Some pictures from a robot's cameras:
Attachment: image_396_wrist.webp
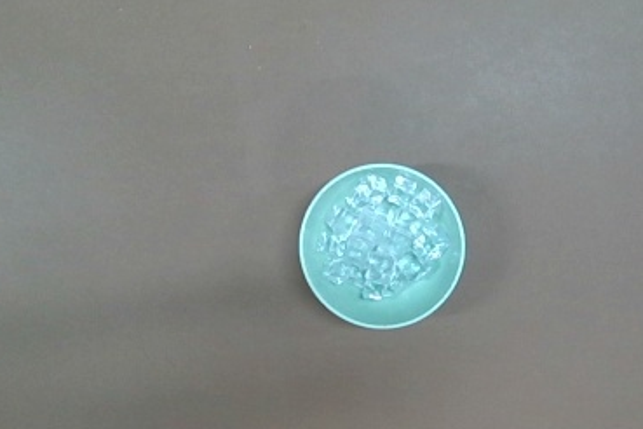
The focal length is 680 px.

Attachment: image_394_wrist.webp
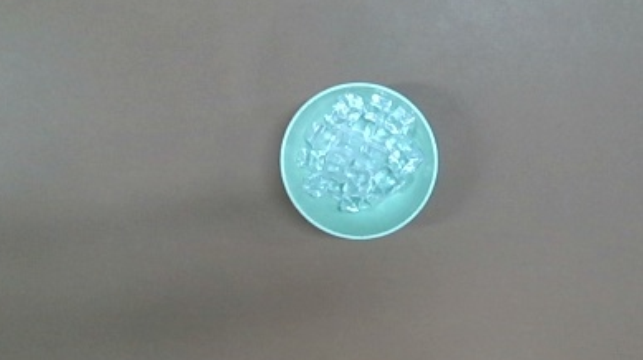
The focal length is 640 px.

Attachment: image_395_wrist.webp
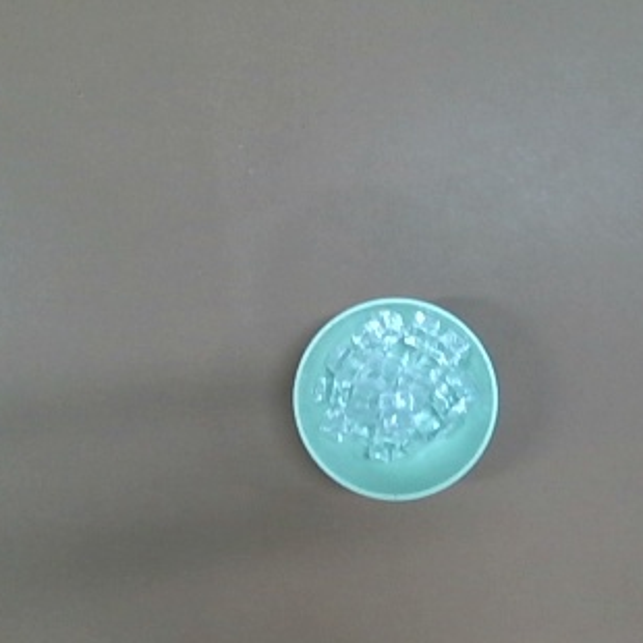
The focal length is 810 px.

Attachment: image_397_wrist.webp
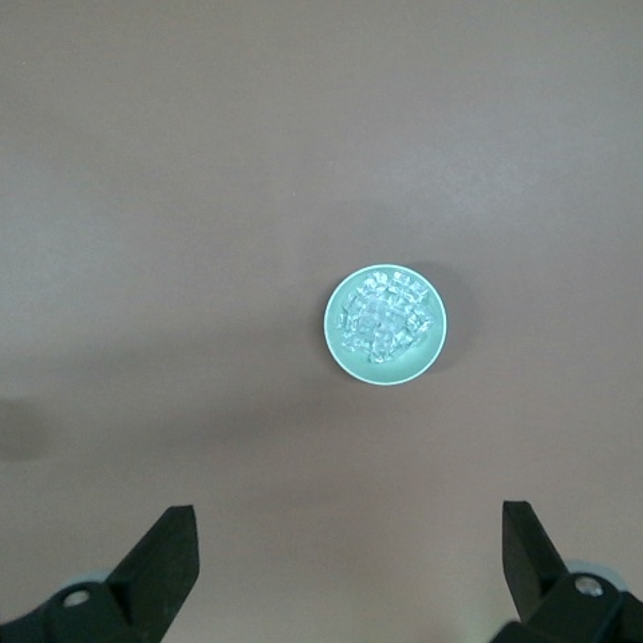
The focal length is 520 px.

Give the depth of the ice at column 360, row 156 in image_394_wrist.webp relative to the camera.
57 cm
